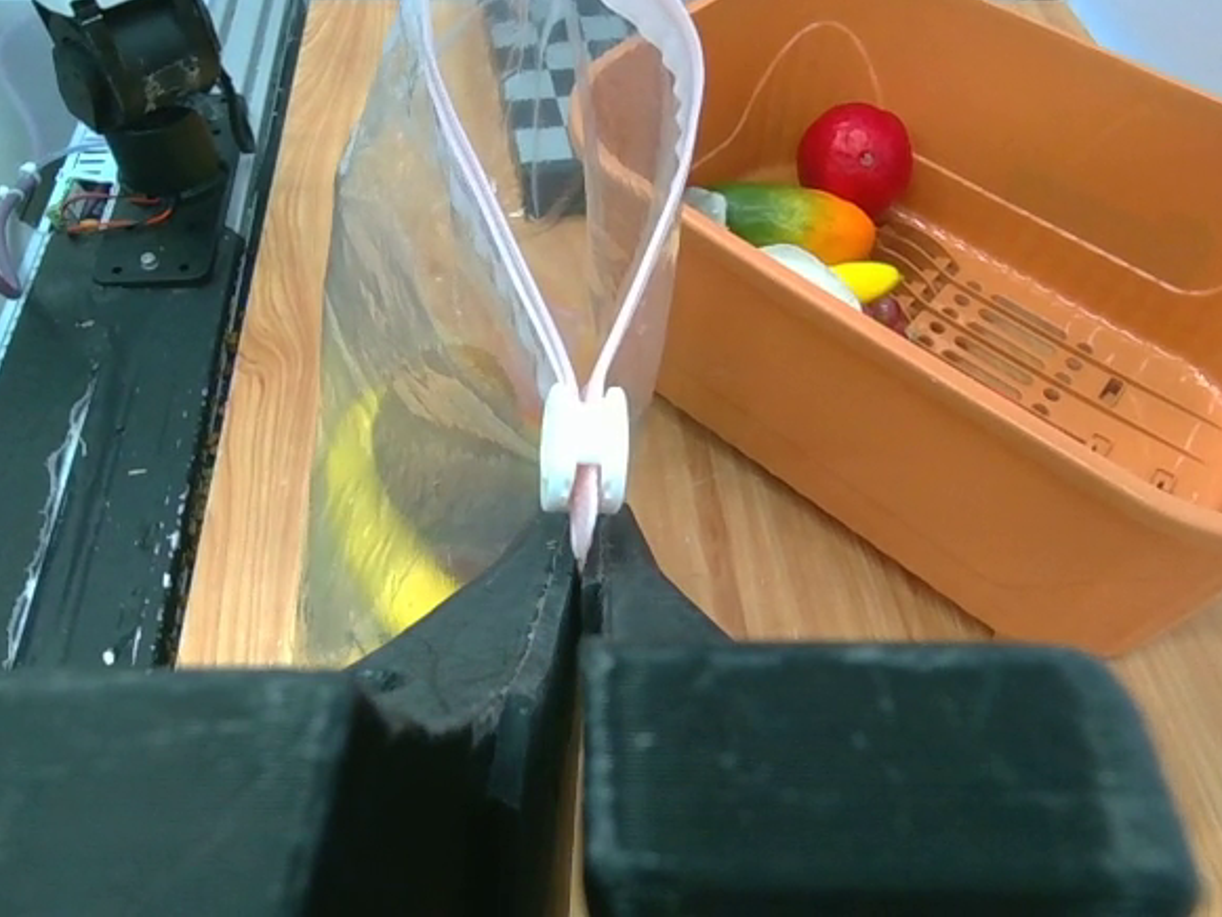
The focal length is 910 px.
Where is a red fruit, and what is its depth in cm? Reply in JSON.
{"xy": [854, 150], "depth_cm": 54.7}
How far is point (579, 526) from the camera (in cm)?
13.0
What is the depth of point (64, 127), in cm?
65.7
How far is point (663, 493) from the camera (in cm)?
49.4
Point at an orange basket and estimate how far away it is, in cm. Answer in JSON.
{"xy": [1138, 423], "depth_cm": 51.5}
